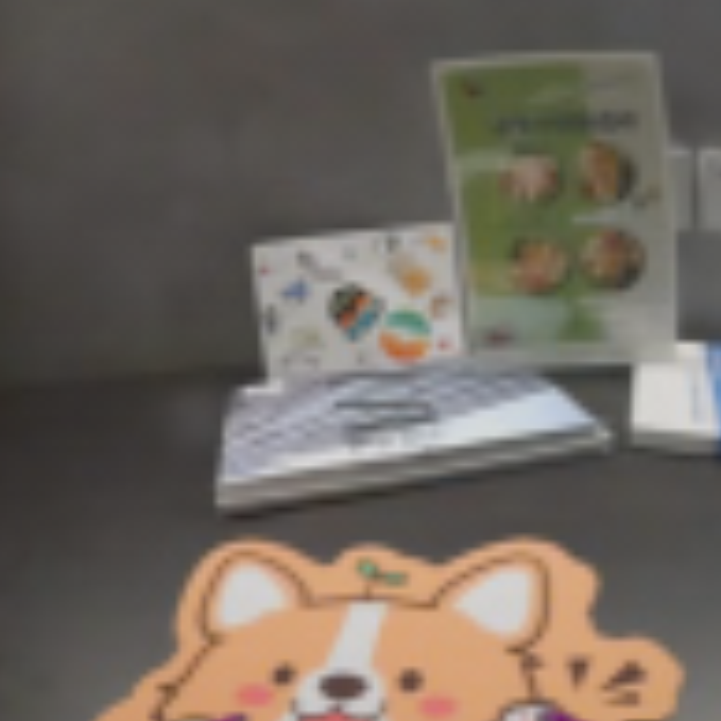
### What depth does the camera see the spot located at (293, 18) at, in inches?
It's roughly 25.1 inches from the lens.

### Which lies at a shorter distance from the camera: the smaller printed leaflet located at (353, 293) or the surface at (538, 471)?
It looks like the surface at (538, 471) is nearer.

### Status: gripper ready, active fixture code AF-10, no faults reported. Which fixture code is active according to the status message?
AF-10

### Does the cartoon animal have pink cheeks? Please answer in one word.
Yes

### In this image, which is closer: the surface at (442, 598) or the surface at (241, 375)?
The surface at (442, 598), it seems.

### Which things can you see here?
There is a cartoon dog cutout, a flat stack that looks like a book or booklets, two upright printed cards or leaflets, and a white and blue item at the right edge, all against a grey background.

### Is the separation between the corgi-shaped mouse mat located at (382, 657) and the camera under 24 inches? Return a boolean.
true

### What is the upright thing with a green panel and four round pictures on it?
A printed sheet or leaflet

